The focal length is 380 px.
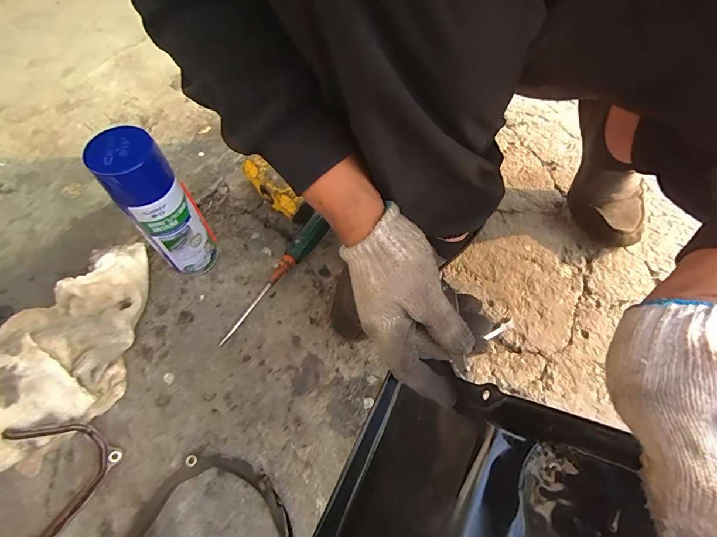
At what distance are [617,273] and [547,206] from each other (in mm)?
137

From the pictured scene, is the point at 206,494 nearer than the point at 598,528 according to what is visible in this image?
No

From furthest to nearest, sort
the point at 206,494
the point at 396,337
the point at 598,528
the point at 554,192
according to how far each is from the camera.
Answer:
the point at 554,192, the point at 206,494, the point at 396,337, the point at 598,528

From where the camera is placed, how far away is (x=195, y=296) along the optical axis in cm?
49.7

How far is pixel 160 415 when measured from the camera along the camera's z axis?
427 millimetres

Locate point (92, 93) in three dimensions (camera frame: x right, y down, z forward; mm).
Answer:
(-476, -313, 679)

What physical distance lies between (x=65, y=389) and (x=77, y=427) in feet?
0.13

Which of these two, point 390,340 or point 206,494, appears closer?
point 390,340

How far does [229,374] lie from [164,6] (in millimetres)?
361

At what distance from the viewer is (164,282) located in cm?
50.4

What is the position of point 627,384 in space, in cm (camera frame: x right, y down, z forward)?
(12.8, 5.5, 18.0)

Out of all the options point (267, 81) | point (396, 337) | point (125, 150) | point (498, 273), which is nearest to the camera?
point (267, 81)

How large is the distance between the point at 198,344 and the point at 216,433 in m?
0.11

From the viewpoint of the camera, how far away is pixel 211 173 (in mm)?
594

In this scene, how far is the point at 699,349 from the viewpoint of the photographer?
169mm

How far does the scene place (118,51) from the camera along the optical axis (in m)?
0.74

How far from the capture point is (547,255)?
54.1 centimetres

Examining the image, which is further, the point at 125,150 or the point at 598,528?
the point at 125,150

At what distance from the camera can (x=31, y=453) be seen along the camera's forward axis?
37.3 cm

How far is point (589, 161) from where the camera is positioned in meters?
0.51

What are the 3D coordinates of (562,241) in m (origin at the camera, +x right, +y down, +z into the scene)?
(0.297, -0.039, 0.551)

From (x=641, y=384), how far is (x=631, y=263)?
451 mm
